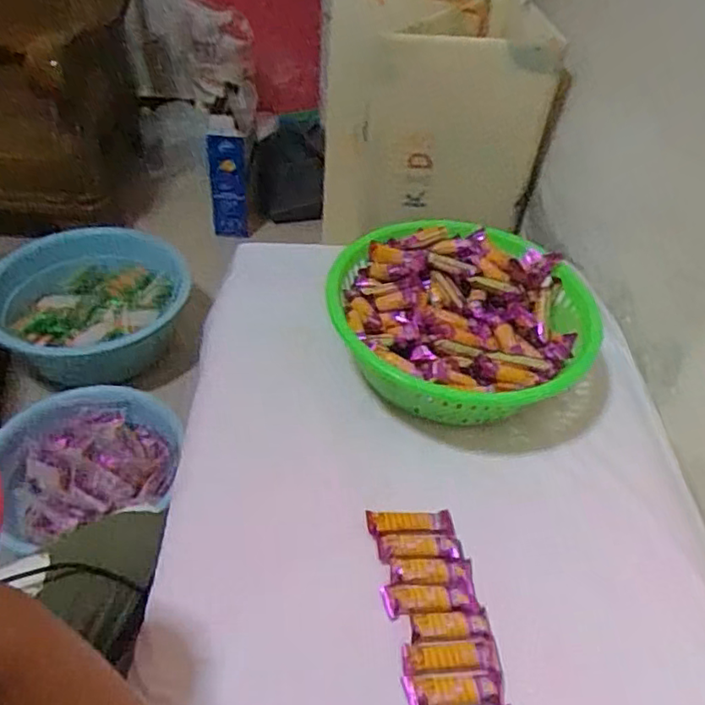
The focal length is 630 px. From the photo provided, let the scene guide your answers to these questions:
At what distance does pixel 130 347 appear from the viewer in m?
1.33

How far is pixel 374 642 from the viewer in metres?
0.59

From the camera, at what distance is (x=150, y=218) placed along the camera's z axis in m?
2.04

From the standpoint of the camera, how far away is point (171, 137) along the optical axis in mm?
1841

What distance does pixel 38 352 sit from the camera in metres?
1.26

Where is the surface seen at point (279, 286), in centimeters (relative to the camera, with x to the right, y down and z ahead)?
(-10.4, -9.3, 88.9)

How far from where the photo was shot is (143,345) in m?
1.32

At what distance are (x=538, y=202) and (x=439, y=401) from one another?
81.7cm

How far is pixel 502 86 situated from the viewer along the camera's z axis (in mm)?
1199

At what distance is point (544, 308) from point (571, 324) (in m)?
0.04

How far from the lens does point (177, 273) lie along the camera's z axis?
1506mm

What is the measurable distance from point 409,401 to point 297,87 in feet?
5.01

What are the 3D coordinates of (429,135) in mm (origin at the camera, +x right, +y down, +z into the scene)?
(150, -421, 1218)

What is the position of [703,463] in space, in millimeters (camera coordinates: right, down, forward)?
(425, 134, 759)

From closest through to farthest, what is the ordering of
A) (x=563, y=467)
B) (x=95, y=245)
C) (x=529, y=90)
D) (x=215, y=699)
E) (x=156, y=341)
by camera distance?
(x=215, y=699) < (x=563, y=467) < (x=529, y=90) < (x=156, y=341) < (x=95, y=245)

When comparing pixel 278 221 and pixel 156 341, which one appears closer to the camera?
pixel 156 341

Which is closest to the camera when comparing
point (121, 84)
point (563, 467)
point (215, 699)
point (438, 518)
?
point (215, 699)

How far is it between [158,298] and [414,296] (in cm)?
84.5

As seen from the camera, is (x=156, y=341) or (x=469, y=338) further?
(x=156, y=341)

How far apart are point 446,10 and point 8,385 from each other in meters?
1.21

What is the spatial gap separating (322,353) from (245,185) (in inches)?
43.27

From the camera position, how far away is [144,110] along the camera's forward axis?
1845 millimetres

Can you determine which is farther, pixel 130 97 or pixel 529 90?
pixel 130 97
